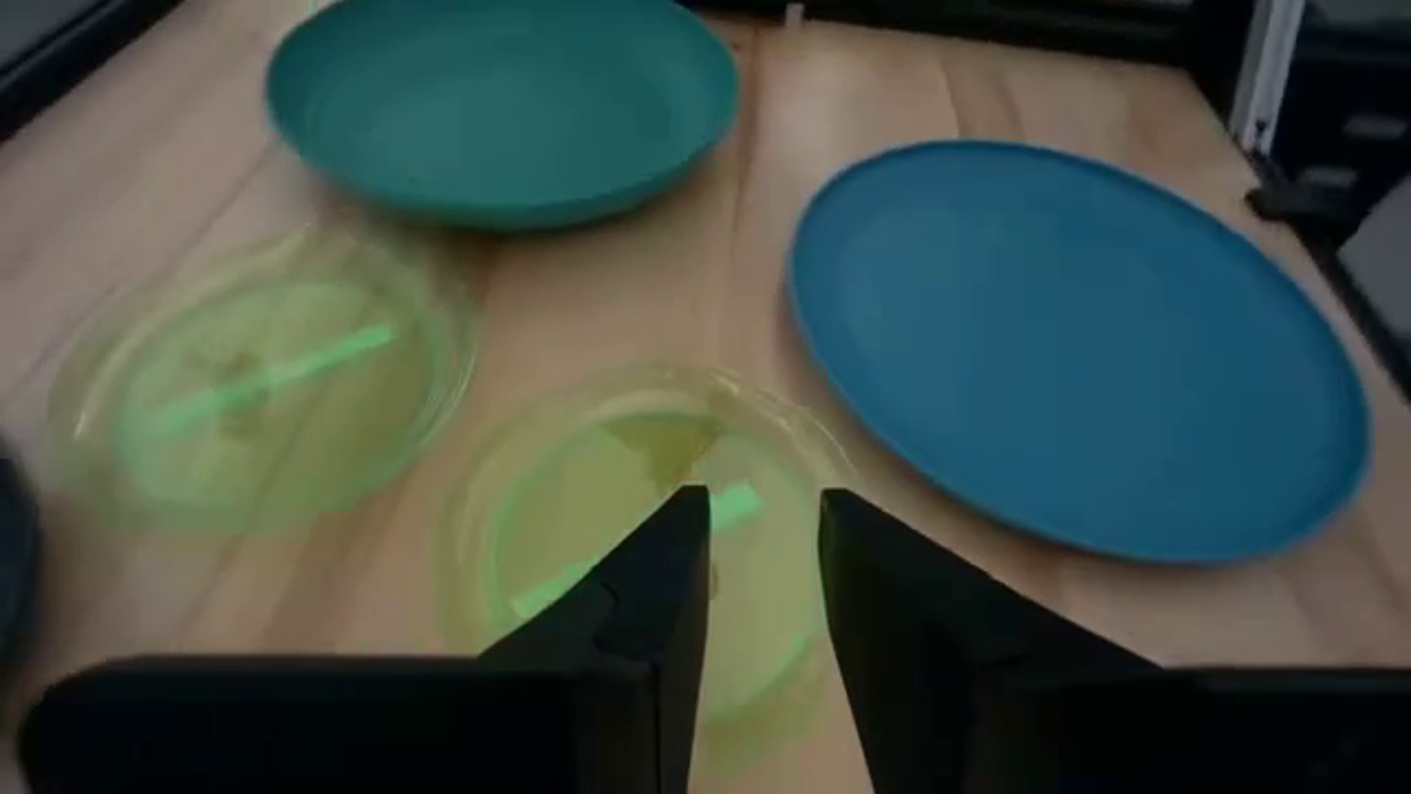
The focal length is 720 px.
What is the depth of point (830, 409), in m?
0.32
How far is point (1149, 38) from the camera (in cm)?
50.9
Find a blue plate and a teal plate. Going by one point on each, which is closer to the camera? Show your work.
Blue plate: pixel (1070, 345), depth ≈ 34.4 cm
Teal plate: pixel (508, 113), depth ≈ 43.7 cm
Comparison: 34.4 < 43.7
Closer to the camera: blue plate
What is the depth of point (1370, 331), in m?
0.36
